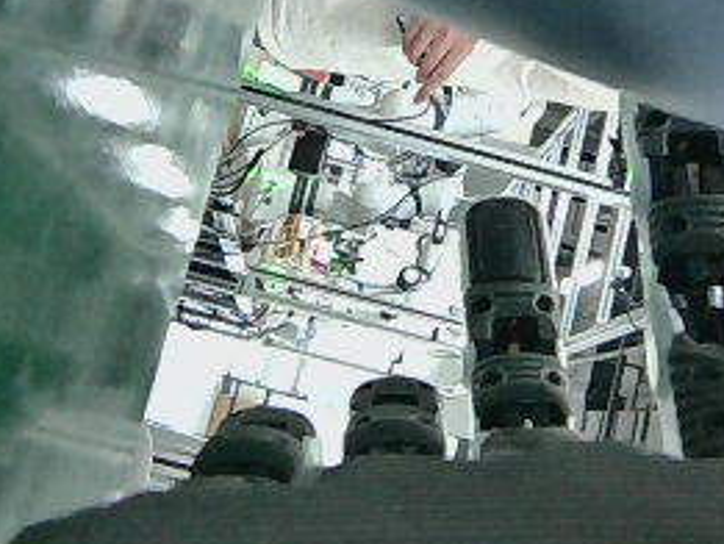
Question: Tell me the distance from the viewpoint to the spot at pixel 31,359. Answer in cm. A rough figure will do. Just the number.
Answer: 16

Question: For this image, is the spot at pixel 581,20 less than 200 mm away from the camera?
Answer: yes

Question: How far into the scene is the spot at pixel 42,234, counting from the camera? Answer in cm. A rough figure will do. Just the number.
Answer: 15

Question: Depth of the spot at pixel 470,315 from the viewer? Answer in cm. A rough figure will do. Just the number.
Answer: 24

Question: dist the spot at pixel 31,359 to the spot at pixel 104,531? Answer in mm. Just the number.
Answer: 57

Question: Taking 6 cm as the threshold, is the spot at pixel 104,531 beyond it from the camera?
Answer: yes

